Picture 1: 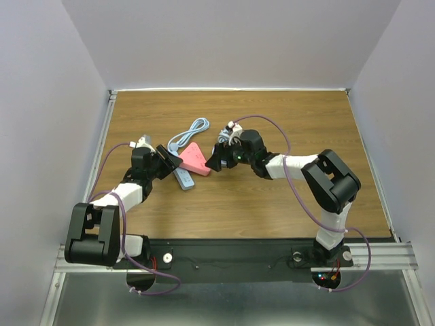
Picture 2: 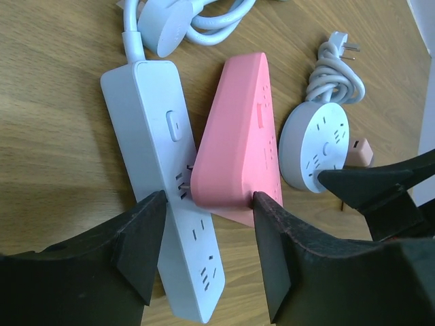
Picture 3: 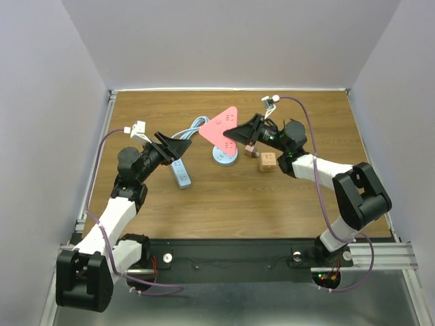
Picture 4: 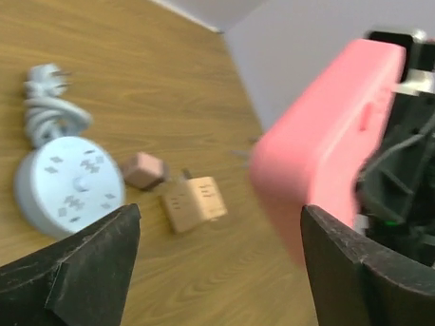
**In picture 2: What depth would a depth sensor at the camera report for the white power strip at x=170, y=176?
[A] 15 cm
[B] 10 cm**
A

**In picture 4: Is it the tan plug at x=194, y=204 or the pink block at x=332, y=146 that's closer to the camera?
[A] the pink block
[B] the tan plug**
A

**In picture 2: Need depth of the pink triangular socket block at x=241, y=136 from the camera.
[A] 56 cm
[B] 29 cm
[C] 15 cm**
C

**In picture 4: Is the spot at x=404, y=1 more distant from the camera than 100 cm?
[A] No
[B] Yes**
A

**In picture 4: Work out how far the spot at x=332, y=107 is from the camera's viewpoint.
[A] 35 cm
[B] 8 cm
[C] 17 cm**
C

